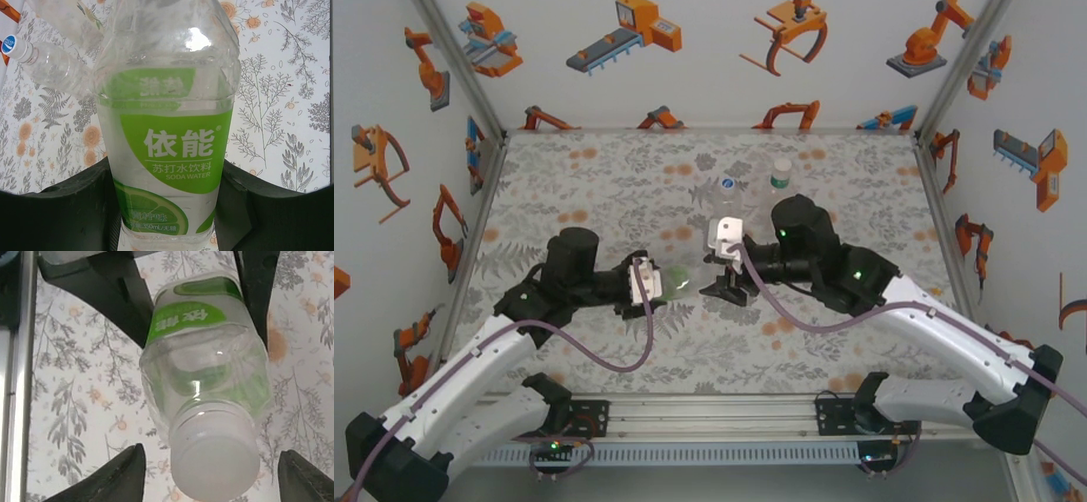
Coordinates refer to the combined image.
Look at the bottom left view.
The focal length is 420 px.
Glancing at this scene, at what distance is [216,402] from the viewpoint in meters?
0.15

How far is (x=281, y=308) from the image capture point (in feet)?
1.61

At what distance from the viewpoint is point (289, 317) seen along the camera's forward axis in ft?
1.60

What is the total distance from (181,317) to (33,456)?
0.27 m

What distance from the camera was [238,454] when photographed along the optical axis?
0.14 m

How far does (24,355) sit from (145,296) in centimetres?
24.3

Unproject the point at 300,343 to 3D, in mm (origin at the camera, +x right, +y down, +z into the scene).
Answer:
(157, -39, 476)

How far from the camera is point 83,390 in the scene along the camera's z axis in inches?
17.16

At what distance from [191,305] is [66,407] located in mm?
255

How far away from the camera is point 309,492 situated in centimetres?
9.6

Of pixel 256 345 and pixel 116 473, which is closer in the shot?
pixel 116 473

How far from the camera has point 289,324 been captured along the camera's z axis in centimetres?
48.4

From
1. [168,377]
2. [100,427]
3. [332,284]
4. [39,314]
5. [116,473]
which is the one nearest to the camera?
[116,473]

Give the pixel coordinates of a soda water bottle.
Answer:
(198, 355)

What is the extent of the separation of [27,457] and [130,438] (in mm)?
99

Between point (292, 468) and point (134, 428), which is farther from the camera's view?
point (134, 428)

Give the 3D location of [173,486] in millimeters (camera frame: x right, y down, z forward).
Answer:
(7, 109, 407)

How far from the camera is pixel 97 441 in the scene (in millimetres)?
418
